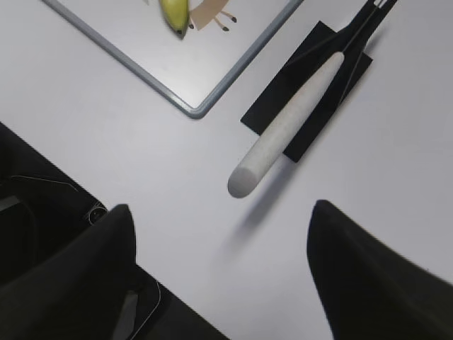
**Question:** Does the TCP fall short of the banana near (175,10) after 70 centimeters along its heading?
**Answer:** No

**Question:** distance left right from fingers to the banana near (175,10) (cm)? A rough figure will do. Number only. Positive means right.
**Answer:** -5

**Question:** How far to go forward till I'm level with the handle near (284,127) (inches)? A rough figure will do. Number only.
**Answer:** 5

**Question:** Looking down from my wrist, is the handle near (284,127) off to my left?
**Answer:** No

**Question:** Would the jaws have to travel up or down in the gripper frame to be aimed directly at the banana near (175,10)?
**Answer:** up

